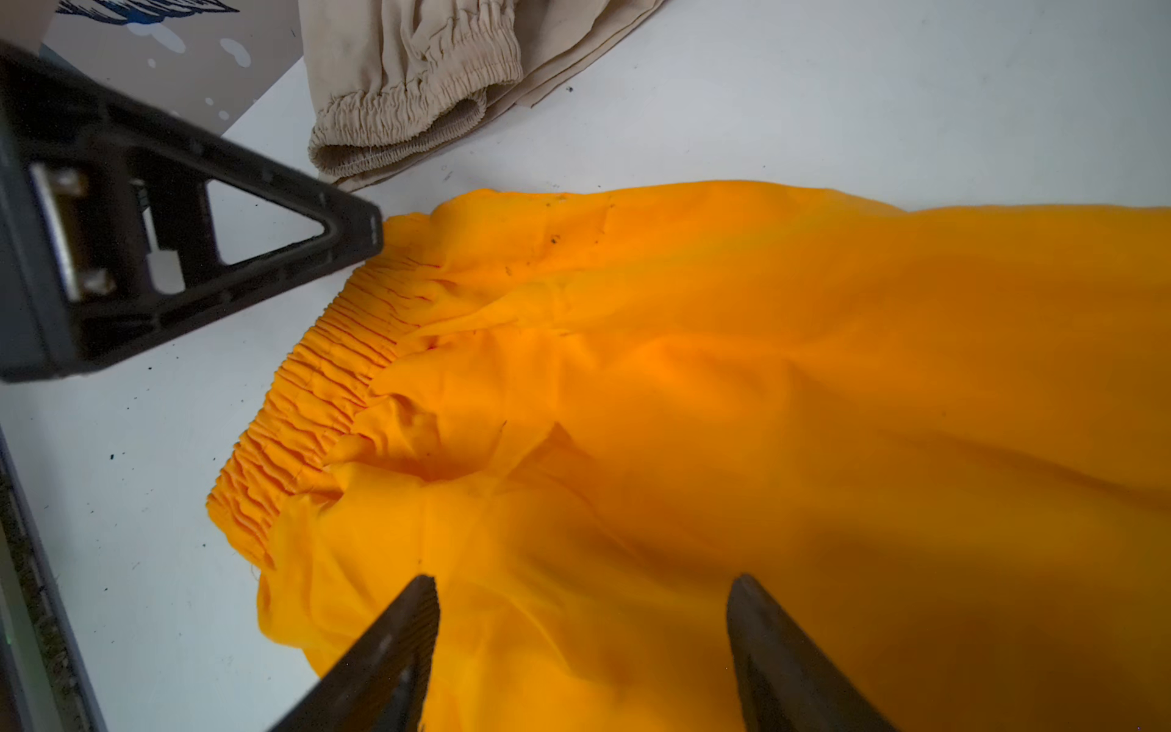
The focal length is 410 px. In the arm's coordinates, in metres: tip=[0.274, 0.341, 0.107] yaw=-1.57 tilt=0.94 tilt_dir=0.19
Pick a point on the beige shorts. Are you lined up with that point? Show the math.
Beige shorts: pixel (412, 83)
Where the gripper would land if it went straight down: (635, 582)
Gap right in the image ~ -0.133 m
Gap up in the image ~ 0.297 m
Image right, in the arm's axes = (cos(yaw), sin(yaw)) = (cos(-1.57), sin(-1.57)) = (0.001, -1.000)
Image up, in the arm's axes = (-sin(yaw), cos(yaw)) = (1.000, 0.001)
Move = gap right * image right + gap up * image up = -0.133 * (0.001, -1.000) + 0.297 * (1.000, 0.001) = (0.297, 0.133) m
Goal = tip + move = (0.274, 0.341) + (0.297, 0.133) = (0.571, 0.474) m
Distance to move = sqrt(0.297**2 + 0.133**2) = 0.325 m
Lined up (within 0.02 m)? 0.325 >= 0.02, so no
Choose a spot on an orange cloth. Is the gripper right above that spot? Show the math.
Orange cloth: pixel (697, 380)
Where the gripper would land if it went straight down: (635, 582)
Gap right in the image ~ 0.035 m
Gap up in the image ~ 0.073 m
Image right, in the arm's axes = (cos(yaw), sin(yaw)) = (cos(-1.57), sin(-1.57)) = (0.001, -1.000)
Image up, in the arm's axes = (-sin(yaw), cos(yaw)) = (1.000, 0.001)
Move = gap right * image right + gap up * image up = 0.035 * (0.001, -1.000) + 0.073 * (1.000, 0.001) = (0.073, -0.035) m
Goal = tip + move = (0.274, 0.341) + (0.073, -0.035) = (0.347, 0.306) m
Distance to move = sqrt(0.073**2 + (-0.035)**2) = 0.081 m
Lined up (within 0.02 m)? 0.081 >= 0.02, so no
